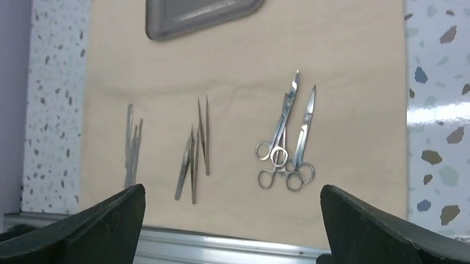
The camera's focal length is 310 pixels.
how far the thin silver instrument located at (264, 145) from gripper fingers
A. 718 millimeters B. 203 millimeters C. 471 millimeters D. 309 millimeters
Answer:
D
